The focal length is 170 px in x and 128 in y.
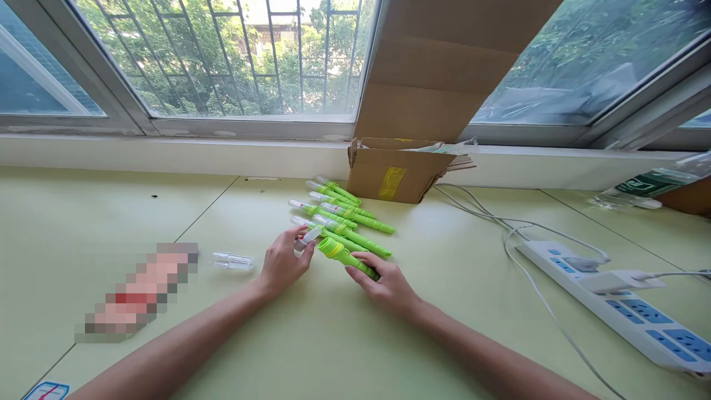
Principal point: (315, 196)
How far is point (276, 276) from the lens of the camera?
264mm

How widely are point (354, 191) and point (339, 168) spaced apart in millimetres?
140

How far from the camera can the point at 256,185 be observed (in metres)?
0.57

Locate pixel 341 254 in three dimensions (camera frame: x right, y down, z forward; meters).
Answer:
(0.040, 0.119, 0.270)

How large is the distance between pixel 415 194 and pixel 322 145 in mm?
333

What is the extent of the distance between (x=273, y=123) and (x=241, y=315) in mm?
581

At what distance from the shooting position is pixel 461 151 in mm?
414

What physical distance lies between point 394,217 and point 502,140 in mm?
435

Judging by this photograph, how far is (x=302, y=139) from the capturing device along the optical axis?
54.8 centimetres

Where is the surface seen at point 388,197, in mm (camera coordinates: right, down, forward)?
(202, 6, 483)

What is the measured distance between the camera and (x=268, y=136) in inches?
21.69

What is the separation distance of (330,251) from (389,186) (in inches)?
11.51

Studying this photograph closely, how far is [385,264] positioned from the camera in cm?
25.8

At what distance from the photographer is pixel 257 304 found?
0.25m

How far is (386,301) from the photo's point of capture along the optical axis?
23.6cm

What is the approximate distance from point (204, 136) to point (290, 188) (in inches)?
14.04

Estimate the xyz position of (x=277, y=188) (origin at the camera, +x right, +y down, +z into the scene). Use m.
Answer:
(-0.126, -0.035, 0.561)

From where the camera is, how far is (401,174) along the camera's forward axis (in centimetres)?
42.8
